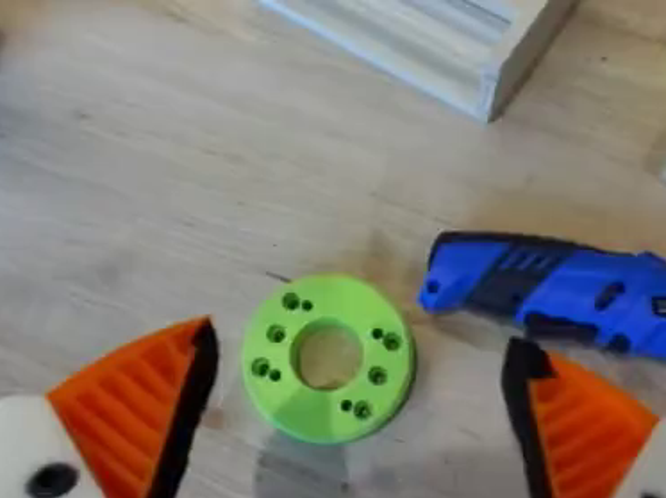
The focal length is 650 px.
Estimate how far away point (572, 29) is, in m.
0.396
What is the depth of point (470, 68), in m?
0.374
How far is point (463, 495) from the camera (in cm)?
32.9
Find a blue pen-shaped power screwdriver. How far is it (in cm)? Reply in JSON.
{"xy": [613, 300], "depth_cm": 30.9}
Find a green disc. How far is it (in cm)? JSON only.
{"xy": [324, 302], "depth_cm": 34.1}
